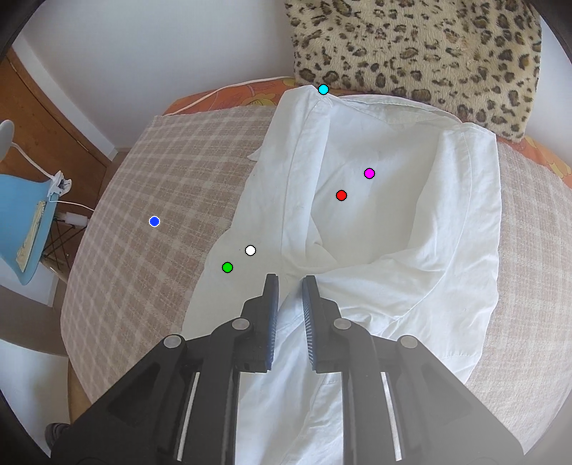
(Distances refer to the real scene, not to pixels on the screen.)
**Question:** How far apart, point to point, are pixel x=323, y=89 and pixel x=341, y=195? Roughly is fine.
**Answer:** 21 centimeters.

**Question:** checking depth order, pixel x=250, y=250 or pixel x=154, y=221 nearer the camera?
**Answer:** Pixel x=250, y=250.

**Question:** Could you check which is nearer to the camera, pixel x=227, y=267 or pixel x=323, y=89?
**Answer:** Pixel x=227, y=267.

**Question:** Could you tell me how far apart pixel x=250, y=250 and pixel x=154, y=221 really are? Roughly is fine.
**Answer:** 17 centimeters.

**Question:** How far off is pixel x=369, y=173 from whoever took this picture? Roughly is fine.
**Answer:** 17 centimeters.

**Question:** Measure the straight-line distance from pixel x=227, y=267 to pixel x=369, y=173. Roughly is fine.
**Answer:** 13 centimeters.

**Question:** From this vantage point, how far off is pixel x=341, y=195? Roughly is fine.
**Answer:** 16 centimeters.

